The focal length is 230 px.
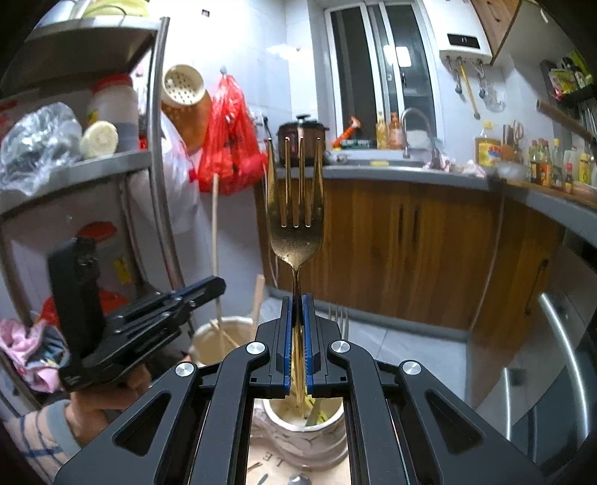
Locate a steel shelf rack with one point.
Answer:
(75,167)

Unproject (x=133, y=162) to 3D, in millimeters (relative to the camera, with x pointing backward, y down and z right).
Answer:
(-370, -178, -351)

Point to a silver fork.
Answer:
(338, 317)

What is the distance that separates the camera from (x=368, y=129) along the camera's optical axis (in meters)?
1.44

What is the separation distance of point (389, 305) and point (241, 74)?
1466mm

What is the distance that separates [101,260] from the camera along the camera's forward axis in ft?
1.60

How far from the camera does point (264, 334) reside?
9.1 cm

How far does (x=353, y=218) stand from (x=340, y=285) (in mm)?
366

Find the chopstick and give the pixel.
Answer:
(215,238)

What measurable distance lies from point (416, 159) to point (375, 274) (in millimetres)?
752

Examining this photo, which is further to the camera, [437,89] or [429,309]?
[437,89]

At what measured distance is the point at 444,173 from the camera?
71.6cm

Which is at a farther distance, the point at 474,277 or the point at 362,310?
the point at 362,310

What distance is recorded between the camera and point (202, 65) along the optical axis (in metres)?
0.77

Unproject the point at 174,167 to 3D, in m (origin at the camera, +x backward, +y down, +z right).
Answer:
(-0.608, -0.245, -0.386)

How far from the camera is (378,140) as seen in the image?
1.34m

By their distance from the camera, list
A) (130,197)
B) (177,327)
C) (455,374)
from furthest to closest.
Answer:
(455,374), (130,197), (177,327)

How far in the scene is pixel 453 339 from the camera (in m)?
0.91

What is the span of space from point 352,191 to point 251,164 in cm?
46.2

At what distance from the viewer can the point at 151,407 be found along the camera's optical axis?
47 mm
